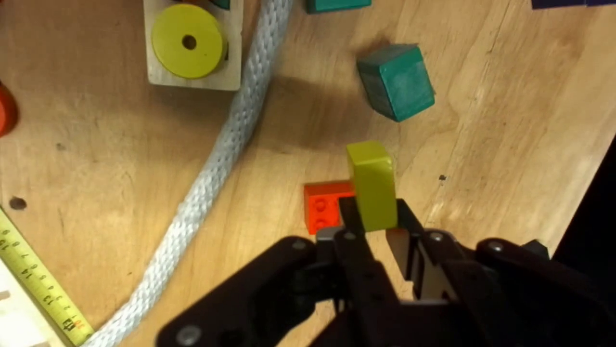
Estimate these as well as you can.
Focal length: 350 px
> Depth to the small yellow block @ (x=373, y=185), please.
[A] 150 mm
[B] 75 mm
A
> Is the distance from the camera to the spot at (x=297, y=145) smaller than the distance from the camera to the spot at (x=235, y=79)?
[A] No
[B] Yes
A
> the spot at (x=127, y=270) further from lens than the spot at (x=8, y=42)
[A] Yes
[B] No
A
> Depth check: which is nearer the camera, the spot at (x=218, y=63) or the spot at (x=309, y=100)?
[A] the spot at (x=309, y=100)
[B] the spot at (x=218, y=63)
B
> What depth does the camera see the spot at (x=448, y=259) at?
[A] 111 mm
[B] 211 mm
A
